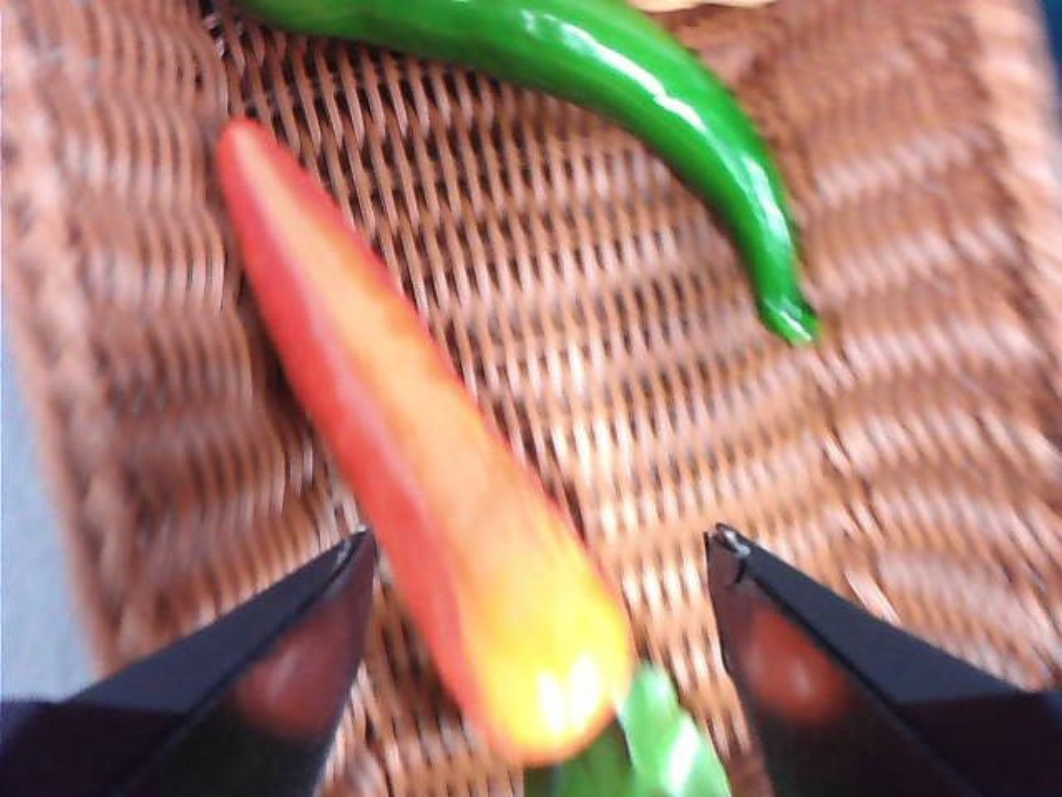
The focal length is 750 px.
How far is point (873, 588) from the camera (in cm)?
19.9
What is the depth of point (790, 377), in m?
0.203
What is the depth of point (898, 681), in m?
0.066
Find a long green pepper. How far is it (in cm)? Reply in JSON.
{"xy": [631, 85], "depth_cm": 17.8}
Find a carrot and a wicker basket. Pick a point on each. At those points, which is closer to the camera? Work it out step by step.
Carrot: pixel (417, 467), depth: about 15.2 cm
Wicker basket: pixel (930, 332), depth: about 17.5 cm
Depths: 15.2 < 17.5
Closer to the camera: carrot
